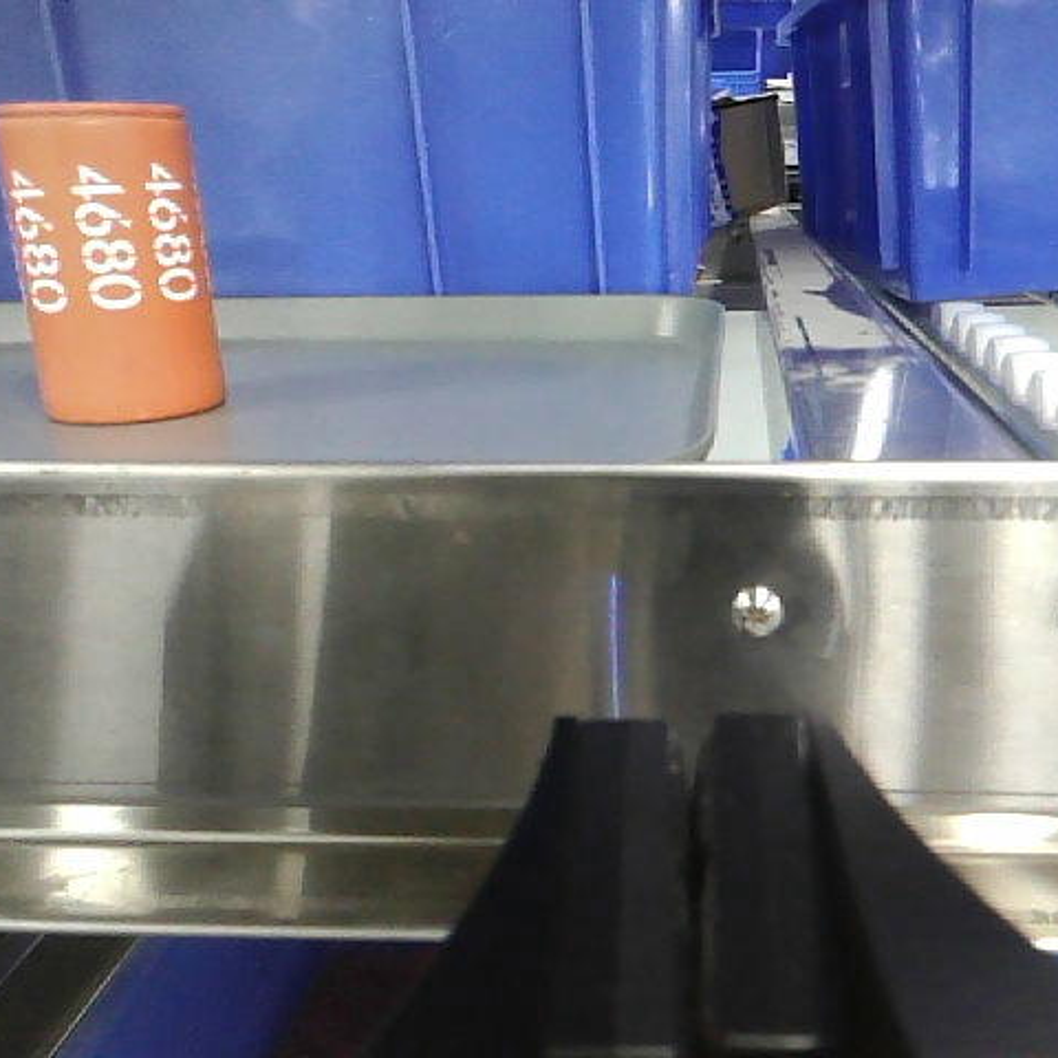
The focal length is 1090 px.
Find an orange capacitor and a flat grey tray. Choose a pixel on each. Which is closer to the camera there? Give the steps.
Orange capacitor: at (104, 261), depth ~ 27.8 cm
Flat grey tray: at (525, 378), depth ~ 36.0 cm
Compare the depths: 27.8 < 36.0
Closer to the camera: orange capacitor
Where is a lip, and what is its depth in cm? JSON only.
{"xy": [373, 640], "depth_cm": 19.7}
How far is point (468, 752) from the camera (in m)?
0.203
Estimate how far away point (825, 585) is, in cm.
19.3
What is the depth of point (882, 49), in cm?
54.0
